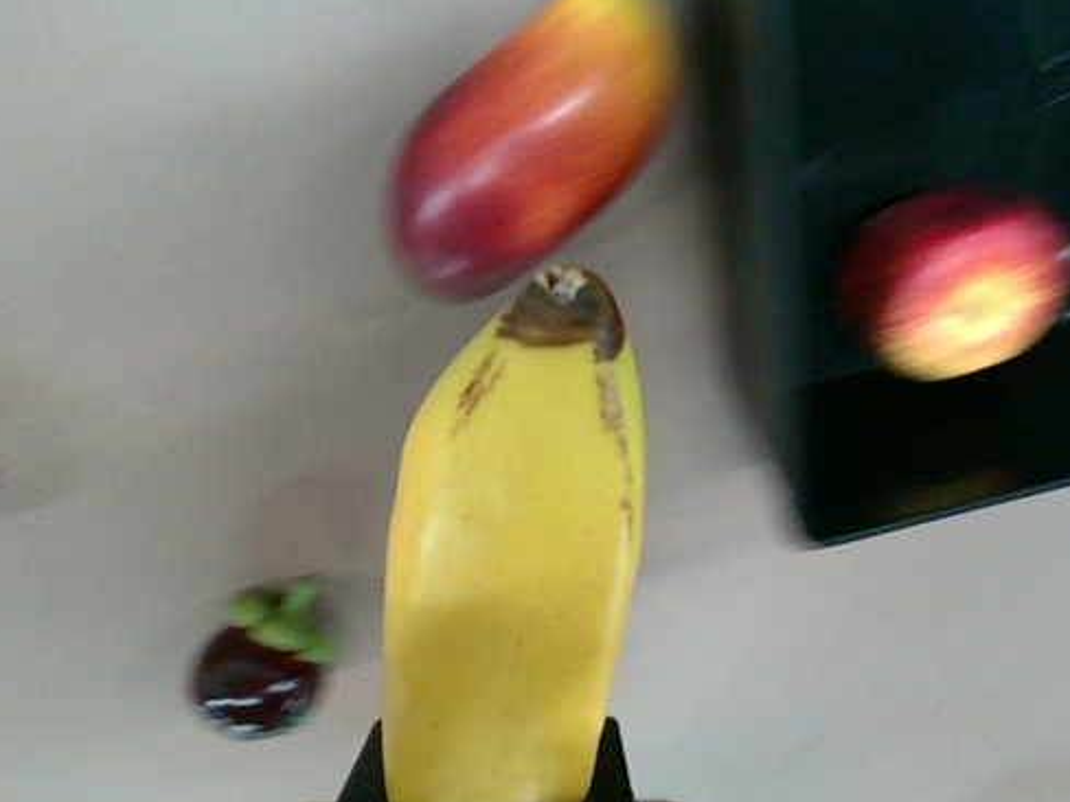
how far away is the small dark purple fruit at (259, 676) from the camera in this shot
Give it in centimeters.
38.3
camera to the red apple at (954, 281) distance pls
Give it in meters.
0.309
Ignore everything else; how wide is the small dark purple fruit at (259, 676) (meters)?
0.051
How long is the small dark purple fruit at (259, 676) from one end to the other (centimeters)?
7.7
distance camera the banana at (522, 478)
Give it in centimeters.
11.1
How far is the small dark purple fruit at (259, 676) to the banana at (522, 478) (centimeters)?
31.7
